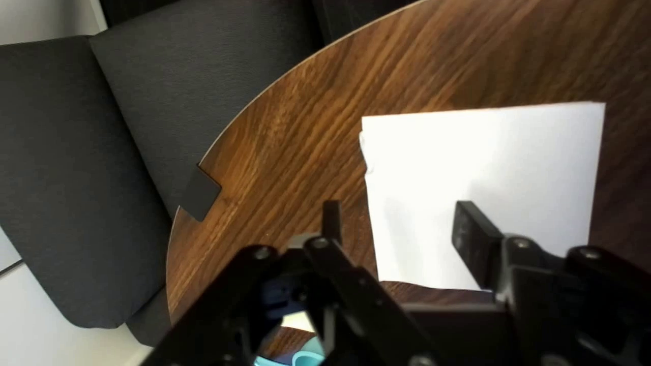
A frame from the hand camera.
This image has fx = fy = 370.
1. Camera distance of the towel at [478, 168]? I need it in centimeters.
20.7cm
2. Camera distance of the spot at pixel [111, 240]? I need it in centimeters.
122.0cm
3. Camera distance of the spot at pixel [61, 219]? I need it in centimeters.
112.1cm
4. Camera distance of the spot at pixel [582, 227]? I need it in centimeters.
20.0cm
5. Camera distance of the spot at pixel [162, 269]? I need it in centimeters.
138.0cm
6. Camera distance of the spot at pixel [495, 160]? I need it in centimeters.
20.1cm
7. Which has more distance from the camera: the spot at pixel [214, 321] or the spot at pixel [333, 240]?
the spot at pixel [333, 240]
